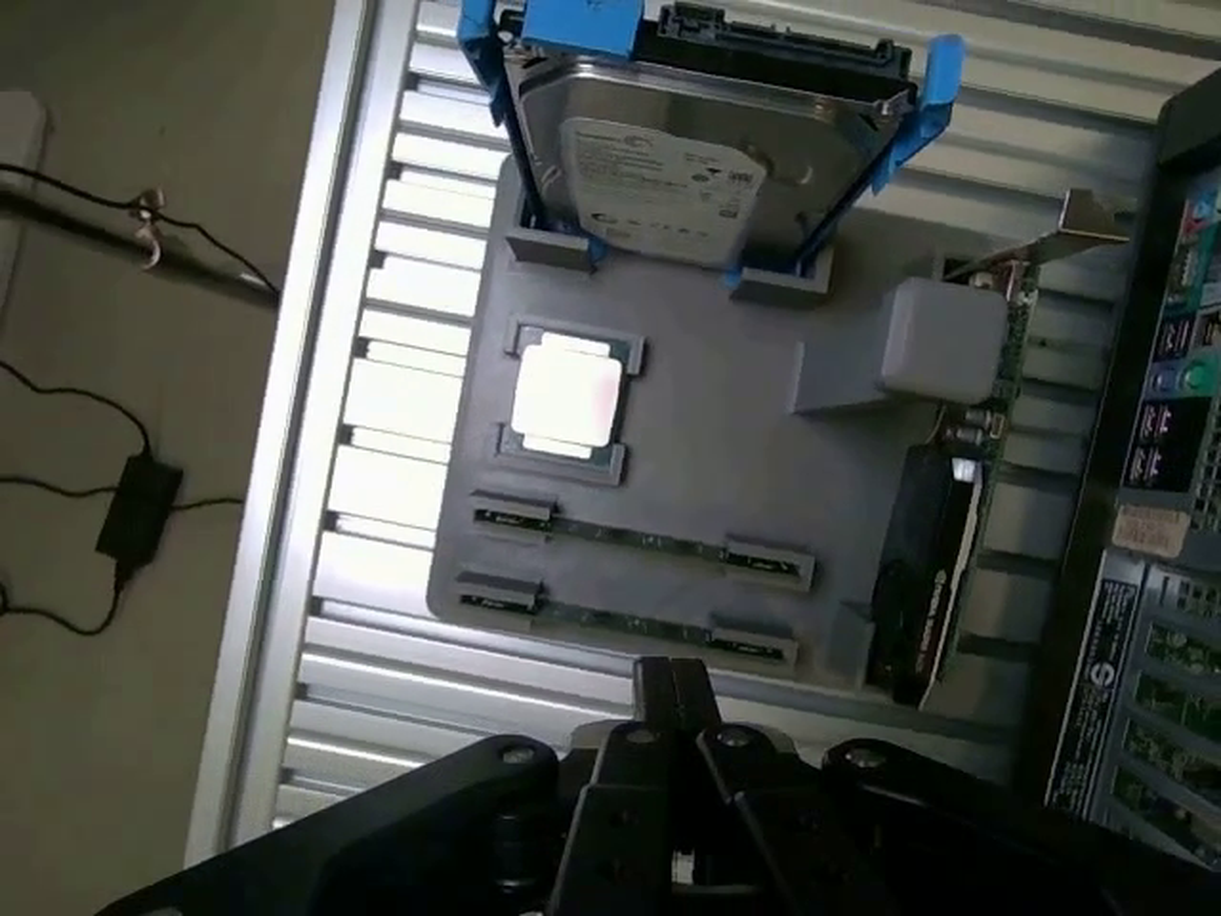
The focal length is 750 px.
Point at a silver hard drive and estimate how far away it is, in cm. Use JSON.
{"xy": [668, 161], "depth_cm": 21.9}
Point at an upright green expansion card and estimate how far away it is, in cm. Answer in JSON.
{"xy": [945, 516], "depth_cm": 25.4}
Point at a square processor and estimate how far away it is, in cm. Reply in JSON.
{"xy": [567, 399], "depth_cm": 31.1}
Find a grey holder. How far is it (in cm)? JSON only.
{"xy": [762, 458], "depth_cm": 32.4}
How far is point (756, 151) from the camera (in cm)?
20.3
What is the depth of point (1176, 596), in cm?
29.4
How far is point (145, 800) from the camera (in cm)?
122.0
